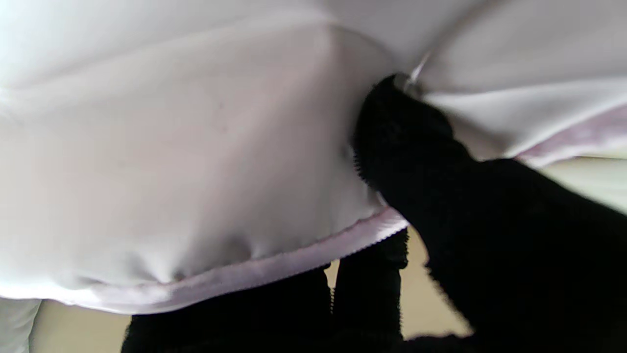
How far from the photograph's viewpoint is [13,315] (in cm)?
33.7

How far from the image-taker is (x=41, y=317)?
34.4cm

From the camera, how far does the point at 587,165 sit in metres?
0.314

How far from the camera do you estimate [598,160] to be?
31.5 centimetres

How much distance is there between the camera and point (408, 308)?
0.967ft
